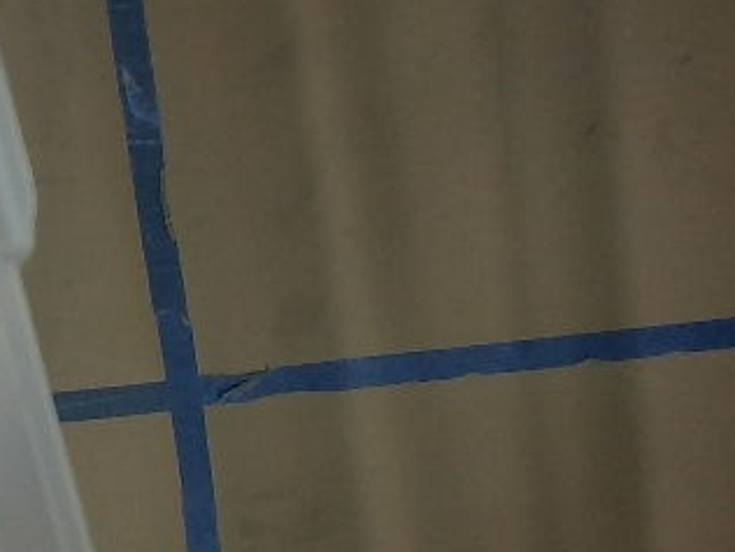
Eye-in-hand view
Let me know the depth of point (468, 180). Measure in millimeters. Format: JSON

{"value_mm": 311}

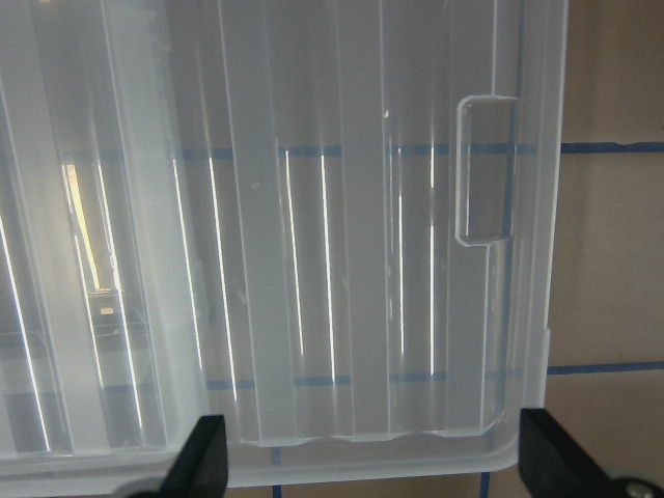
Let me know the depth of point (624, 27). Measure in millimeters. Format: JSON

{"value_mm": 440}

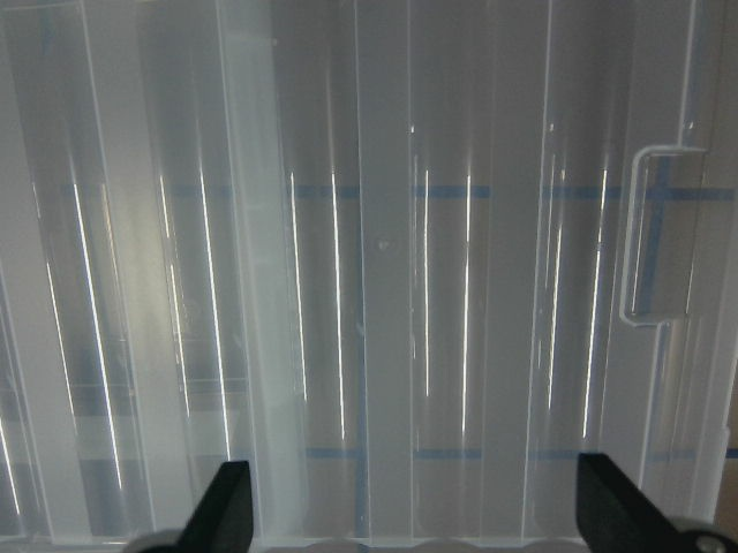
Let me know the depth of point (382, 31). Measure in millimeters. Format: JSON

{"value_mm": 278}

